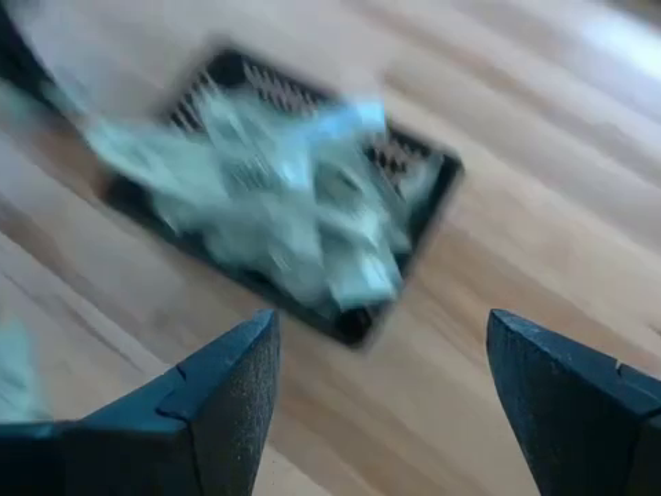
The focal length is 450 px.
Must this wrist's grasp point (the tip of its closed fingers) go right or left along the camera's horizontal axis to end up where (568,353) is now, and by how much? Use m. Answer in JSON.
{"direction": "right", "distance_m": 0.027}

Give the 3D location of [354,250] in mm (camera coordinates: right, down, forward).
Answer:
(12, 1, 219)

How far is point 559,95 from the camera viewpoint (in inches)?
11.87

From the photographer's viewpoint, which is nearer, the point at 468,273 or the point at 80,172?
the point at 468,273

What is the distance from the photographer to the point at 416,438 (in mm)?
240

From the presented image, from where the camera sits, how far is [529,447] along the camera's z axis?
0.280ft

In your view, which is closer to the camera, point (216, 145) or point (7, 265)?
point (216, 145)

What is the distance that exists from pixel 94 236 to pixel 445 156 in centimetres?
21.4

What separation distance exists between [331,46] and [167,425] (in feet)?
1.012

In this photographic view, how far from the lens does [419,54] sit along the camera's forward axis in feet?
1.029

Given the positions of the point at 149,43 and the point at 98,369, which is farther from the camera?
the point at 149,43

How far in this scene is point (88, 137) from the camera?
0.210 metres

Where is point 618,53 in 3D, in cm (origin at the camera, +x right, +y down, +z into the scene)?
(20.8, -14.1, 31.1)

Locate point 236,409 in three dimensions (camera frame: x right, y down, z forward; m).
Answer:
(-0.016, 0.027, 0.076)

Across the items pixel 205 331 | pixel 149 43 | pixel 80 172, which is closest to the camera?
pixel 205 331

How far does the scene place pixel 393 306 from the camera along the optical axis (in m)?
0.262

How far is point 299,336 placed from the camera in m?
0.258

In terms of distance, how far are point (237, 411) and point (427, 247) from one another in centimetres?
21.1

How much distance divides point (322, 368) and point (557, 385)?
0.188 metres

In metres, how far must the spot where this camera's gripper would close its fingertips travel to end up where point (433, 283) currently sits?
0.163

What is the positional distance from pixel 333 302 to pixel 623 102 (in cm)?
25.2

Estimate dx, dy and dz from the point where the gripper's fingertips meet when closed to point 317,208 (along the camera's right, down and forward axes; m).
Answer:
(-0.021, -0.038, 0.111)

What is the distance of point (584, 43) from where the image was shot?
0.314m

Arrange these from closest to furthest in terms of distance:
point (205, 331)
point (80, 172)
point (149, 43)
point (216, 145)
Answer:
1. point (216, 145)
2. point (205, 331)
3. point (80, 172)
4. point (149, 43)

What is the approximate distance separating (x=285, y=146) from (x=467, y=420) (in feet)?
0.579

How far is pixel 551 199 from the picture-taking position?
0.915ft

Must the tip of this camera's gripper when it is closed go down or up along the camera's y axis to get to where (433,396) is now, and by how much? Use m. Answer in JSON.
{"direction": "down", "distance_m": 0.064}
